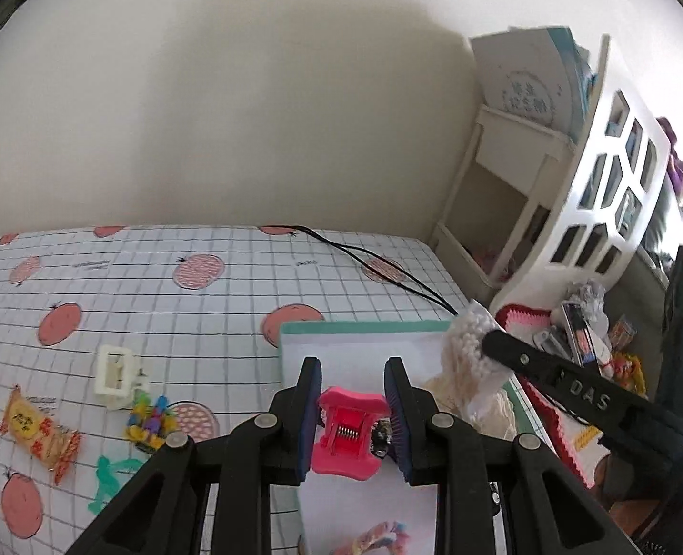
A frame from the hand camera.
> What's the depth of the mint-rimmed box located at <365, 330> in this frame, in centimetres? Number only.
29.7
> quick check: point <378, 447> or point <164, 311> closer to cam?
point <378, 447>
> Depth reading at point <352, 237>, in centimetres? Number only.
47.9
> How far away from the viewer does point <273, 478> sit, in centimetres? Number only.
6.4
